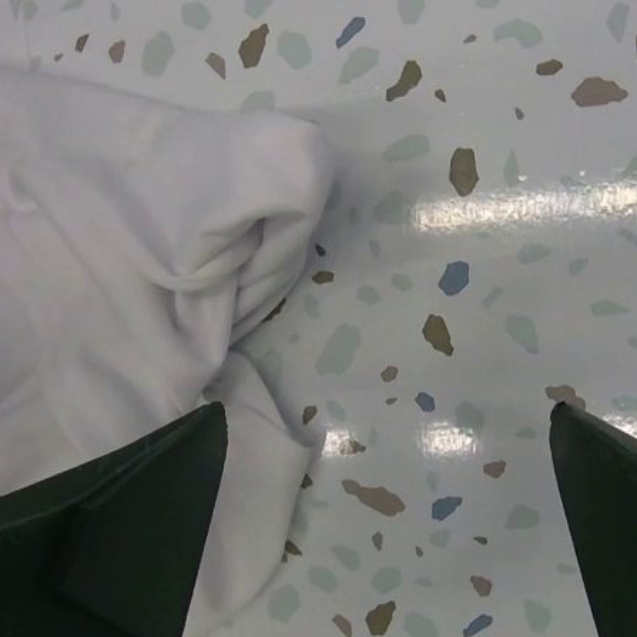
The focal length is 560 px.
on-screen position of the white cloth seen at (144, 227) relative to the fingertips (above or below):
above
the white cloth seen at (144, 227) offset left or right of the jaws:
left: 10.2 centimeters
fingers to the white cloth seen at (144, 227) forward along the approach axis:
10.7 centimeters
